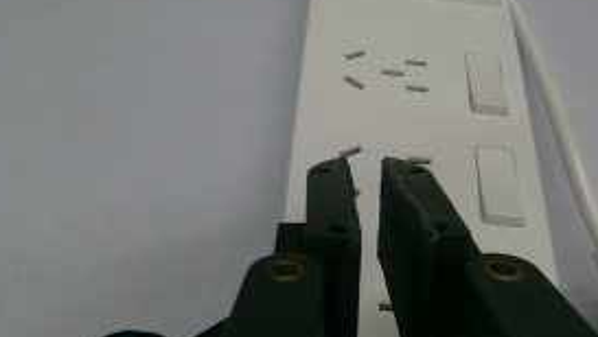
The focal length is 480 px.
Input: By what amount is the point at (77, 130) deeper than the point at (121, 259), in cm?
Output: Roughly 2.7 cm
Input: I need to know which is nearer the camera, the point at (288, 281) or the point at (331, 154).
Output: The point at (288, 281)
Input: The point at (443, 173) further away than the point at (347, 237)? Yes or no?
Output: Yes
